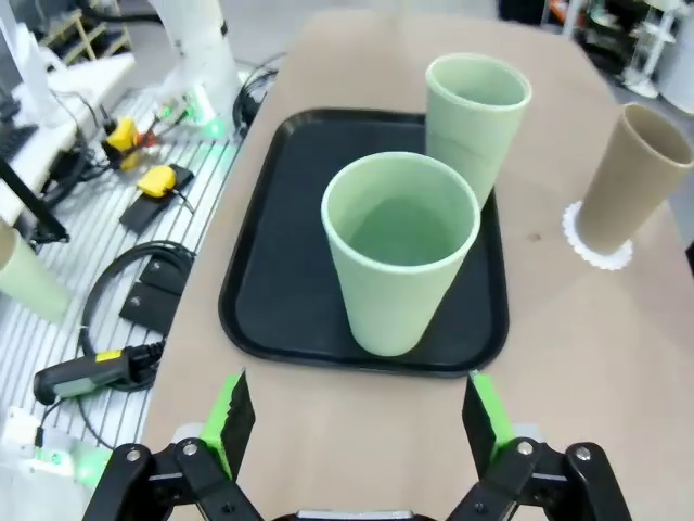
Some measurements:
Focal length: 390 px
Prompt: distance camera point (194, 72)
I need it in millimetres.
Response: 626 millimetres

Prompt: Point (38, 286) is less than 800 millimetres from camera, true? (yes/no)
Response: yes

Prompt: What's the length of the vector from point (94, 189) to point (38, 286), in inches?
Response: 11.0 inches

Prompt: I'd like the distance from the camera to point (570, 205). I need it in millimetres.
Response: 407 millimetres

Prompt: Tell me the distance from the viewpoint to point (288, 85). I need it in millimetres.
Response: 549 millimetres

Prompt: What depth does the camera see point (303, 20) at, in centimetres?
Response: 256.9 centimetres

